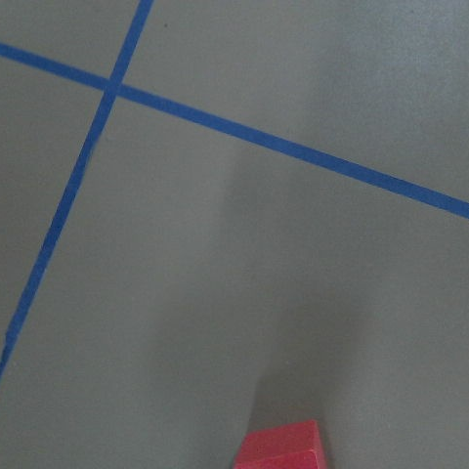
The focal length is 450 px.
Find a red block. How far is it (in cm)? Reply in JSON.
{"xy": [290, 454], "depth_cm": 29.8}
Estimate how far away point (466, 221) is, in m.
0.319
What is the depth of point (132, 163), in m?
0.342
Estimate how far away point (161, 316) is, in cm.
33.8
